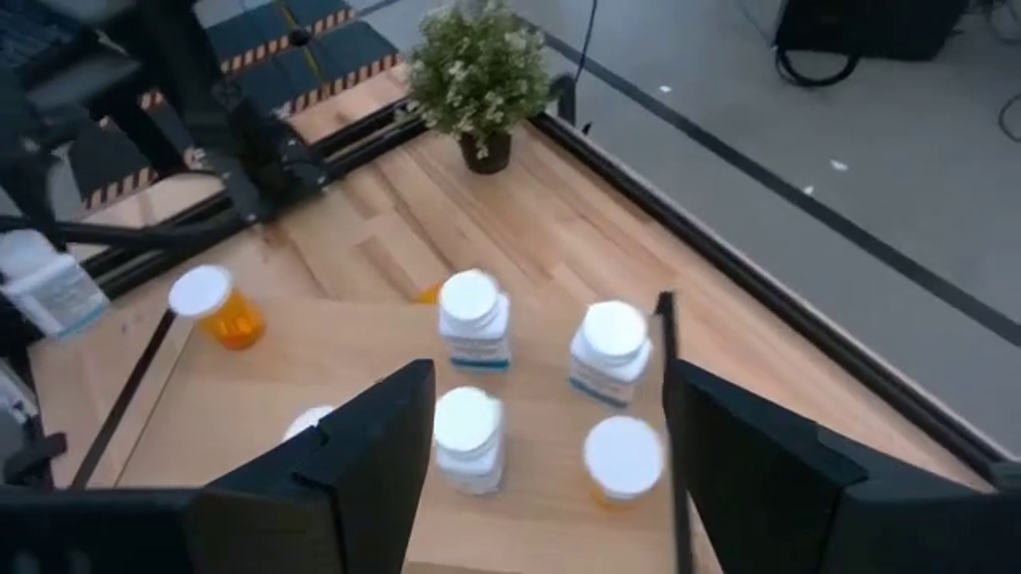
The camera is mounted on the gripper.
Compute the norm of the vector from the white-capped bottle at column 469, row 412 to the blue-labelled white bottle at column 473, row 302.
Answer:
7.7 centimeters.
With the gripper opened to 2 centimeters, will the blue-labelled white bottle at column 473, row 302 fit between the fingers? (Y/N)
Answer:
N.
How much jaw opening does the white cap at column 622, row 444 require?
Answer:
4.5 centimeters.
